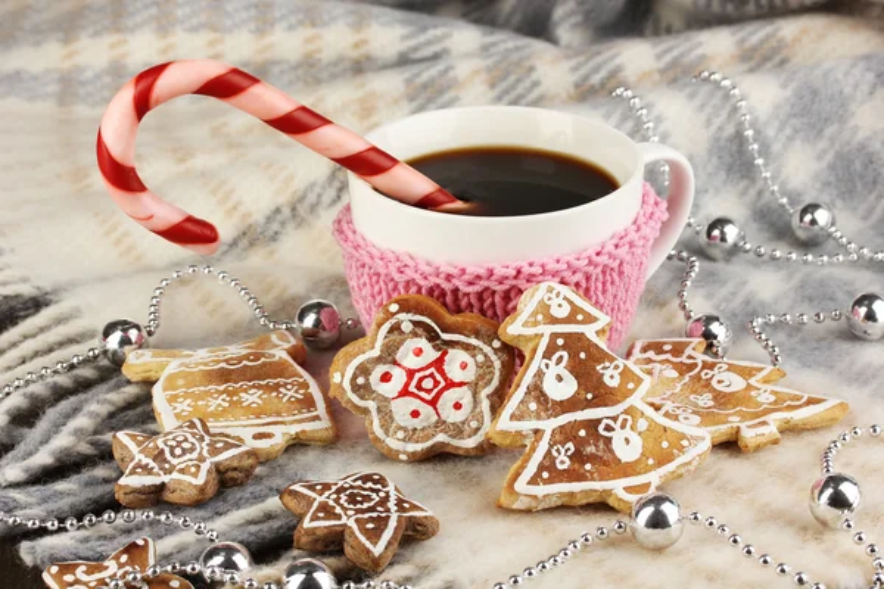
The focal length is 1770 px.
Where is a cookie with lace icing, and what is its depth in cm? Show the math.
Location: (728, 395)
Edge pixels: (628, 357), (840, 418)
Span in pixels = sqrt((840 - 628)^2 + (418 - 357)^2) = 221 px
Actual span ≈ 7.0 cm
Depth = focal length * actual span / span in pixels = 1770 * 7.0 / 221 = 56.1 cm
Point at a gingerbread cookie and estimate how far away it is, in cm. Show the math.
Location: (582, 413)
Edge pixels: (523, 295), (629, 507)
Span in pixels = sqrt((629 - 523)^2 + (507 - 295)^2) = 237 px
Actual span ≈ 7.0 cm
Depth = focal length * actual span / span in pixels = 1770 * 7.0 / 237 = 52.3 cm
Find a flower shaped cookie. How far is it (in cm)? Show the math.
Location: (425, 379)
Edge pixels: (332, 374), (507, 383)
Span in pixels = sqrt((507 - 332)^2 + (383 - 374)^2) = 175 px
Actual span ≈ 5.4 cm
Depth = focal length * actual span / span in pixels = 1770 * 5.4 / 175 = 54.6 cm
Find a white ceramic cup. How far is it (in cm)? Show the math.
Location: (526, 227)
Edge pixels: (349, 192), (691, 183)
Span in pixels = sqrt((691 - 349)^2 + (192 - 183)^2) = 342 px
Actual span ≈ 10.7 cm
Depth = focal length * actual span / span in pixels = 1770 * 10.7 / 342 = 55.4 cm
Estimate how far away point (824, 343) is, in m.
0.61
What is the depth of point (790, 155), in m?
0.70
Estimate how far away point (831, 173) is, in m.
0.70
